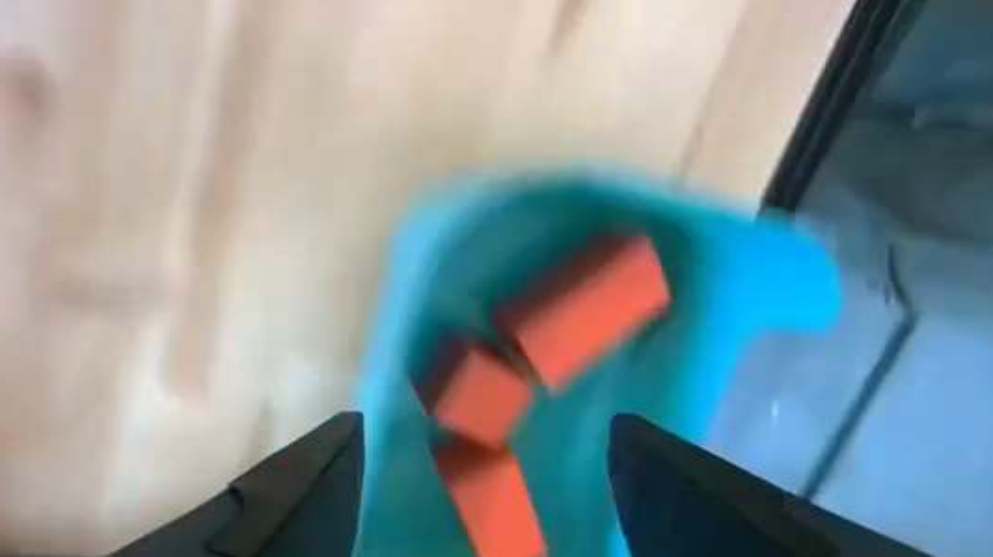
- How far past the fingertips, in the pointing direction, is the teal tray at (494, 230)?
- 138 millimeters.
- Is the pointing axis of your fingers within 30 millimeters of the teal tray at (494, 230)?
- yes
